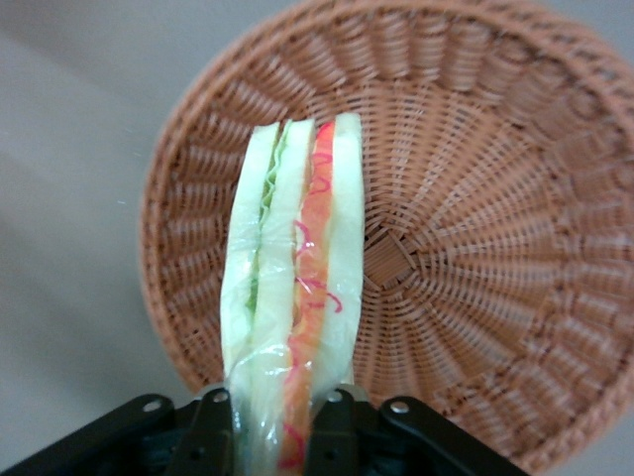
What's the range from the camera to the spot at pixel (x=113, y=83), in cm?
approximately 26cm

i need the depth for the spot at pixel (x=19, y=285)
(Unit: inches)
approximately 12in

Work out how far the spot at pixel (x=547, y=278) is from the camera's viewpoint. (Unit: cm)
approximately 23cm

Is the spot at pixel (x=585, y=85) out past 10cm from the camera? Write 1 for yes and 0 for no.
1

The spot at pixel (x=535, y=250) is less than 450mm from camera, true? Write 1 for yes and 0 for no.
1

